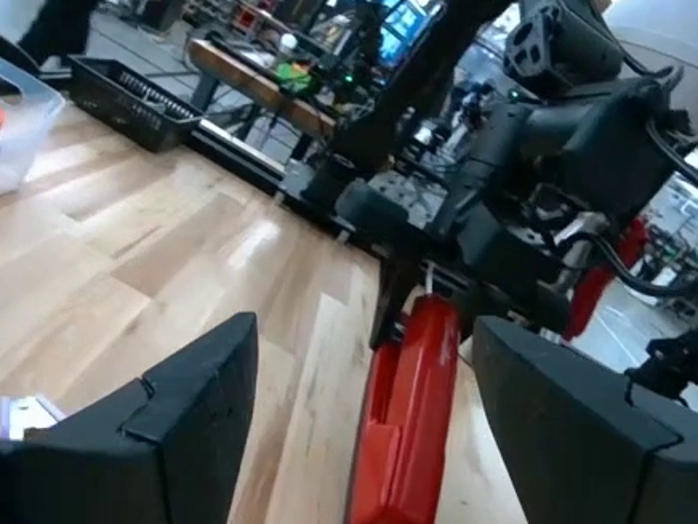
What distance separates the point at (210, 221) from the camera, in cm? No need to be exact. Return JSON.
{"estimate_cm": 58}
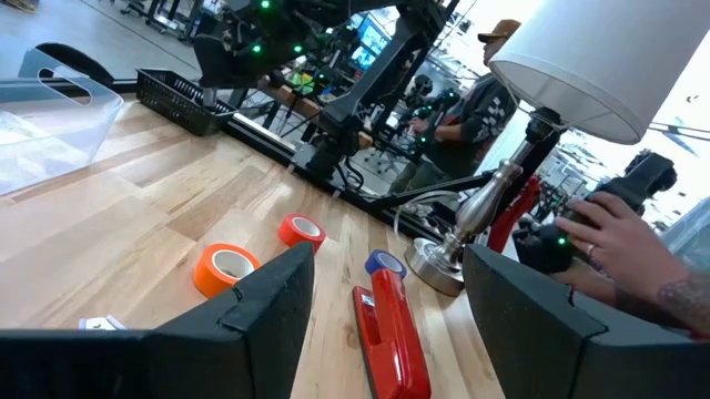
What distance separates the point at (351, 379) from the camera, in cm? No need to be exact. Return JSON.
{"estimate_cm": 35}
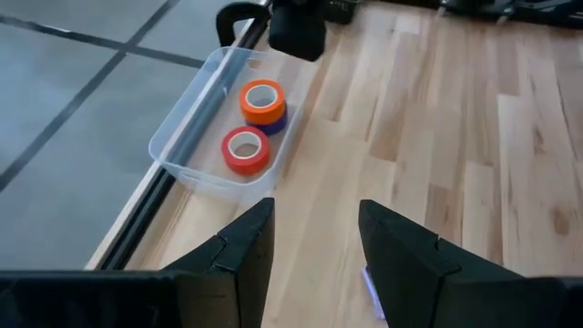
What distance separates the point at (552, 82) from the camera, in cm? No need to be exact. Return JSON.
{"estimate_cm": 48}
